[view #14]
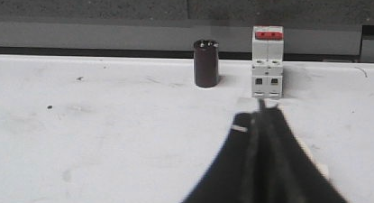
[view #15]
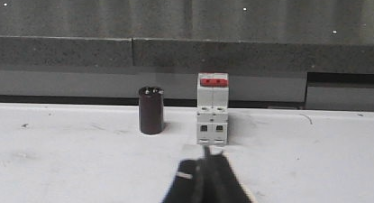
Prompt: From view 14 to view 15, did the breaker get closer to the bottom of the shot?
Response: Yes.

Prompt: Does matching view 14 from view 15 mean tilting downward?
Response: Yes.

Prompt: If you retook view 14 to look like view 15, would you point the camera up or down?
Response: Up.

